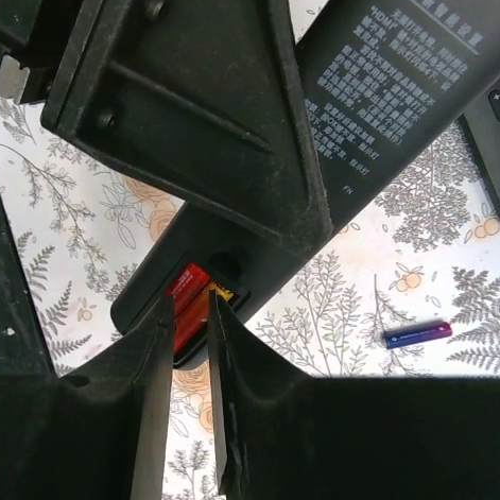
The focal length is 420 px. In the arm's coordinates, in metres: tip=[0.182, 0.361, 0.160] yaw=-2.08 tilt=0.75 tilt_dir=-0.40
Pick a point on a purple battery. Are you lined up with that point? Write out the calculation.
Purple battery: at (425, 332)
Spot straight below the gripper: (191, 303)
Offset right in the image ≈ 0.141 m
Offset up in the image ≈ -0.052 m
Image right, in the arm's axes = (cos(yaw), sin(yaw)) = (cos(-2.08), sin(-2.08)) = (-0.487, -0.873)
Image up, in the arm's axes = (-sin(yaw), cos(yaw)) = (0.873, -0.487)
Move = offset right × image right + offset up × image up = 0.141 × (-0.487, -0.873) + (-0.052) × (0.873, -0.487) = (-0.114, -0.098) m
Target = tip + move = (0.182, 0.361) + (-0.114, -0.098) = (0.068, 0.263) m
Distance to move = √((-0.114)² + (-0.098)²) = 0.150 m
Lined up (within 0.02 m)? 0.150 ≥ 0.02, so no
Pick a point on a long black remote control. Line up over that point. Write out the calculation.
Long black remote control: at (498, 122)
Spot straight below the gripper: (191, 303)
Offset right in the image ≈ 0.170 m
Offset up in the image ≈ 0.083 m
Image right, in the arm's axes = (cos(yaw), sin(yaw)) = (cos(-2.08), sin(-2.08)) = (-0.487, -0.873)
Image up, in the arm's axes = (-sin(yaw), cos(yaw)) = (0.873, -0.487)
Move = offset right × image right + offset up × image up = 0.170 × (-0.487, -0.873) + 0.083 × (0.873, -0.487) = (-0.010, -0.189) m
Target = tip + move = (0.182, 0.361) + (-0.010, -0.189) = (0.172, 0.172) m
Distance to move = √((-0.010)² + (-0.189)²) = 0.189 m
Already lined up (within 0.02 m)? 0.189 ≥ 0.02, so no
